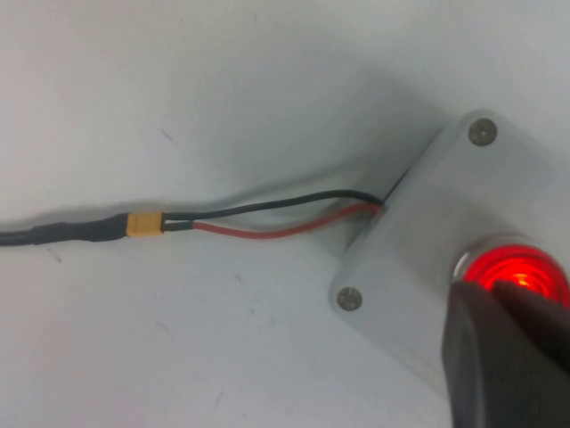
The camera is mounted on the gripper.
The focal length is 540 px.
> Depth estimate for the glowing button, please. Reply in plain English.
Approximately 13.3 cm.
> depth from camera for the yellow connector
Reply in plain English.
23.0 cm or so.
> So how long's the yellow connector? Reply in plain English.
1.5 cm or so.
